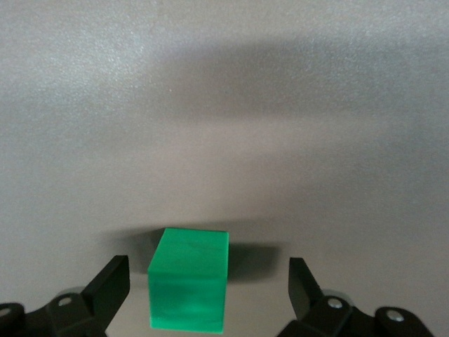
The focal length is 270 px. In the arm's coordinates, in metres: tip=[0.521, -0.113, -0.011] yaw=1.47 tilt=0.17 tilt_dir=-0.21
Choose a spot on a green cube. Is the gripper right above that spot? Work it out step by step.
Green cube: at (189, 278)
Spot straight below the gripper: (209, 274)
Gap right in the image ≈ -0.004 m
Gap up in the image ≈ 0.029 m
Image right, in the arm's axes = (cos(yaw), sin(yaw)) = (cos(1.47), sin(1.47)) = (0.101, 0.995)
Image up, in the arm's axes = (-sin(yaw), cos(yaw)) = (-0.995, 0.101)
Move = gap right * image right + gap up * image up = -0.004 * (0.101, 0.995) + 0.029 * (-0.995, 0.101) = (-0.029, -0.001) m
New position = tip + move = (0.521, -0.113) + (-0.029, -0.001) = (0.492, -0.114) m
Distance to move = sqrt((-0.029)^2 + (-0.001)^2) = 0.029 m
Lined up (within 0.02 m)? 0.029 >= 0.02, so no
